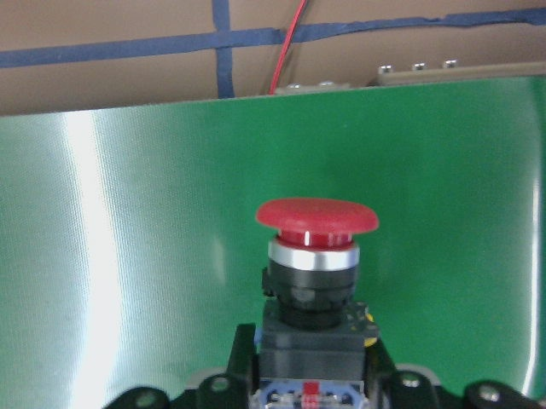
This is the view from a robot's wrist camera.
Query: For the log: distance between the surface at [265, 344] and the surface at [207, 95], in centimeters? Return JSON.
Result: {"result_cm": 16.8}
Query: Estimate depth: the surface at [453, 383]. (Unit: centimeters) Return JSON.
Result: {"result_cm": 18.6}
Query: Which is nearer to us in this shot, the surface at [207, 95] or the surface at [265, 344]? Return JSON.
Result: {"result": "surface at [265, 344]"}
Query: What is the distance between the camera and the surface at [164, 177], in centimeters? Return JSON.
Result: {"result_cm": 18.0}
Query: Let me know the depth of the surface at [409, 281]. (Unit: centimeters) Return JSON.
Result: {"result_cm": 18.3}
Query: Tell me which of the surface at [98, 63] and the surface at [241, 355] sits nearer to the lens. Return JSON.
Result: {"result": "surface at [241, 355]"}
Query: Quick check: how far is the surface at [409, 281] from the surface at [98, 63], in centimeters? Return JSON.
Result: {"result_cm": 21.9}
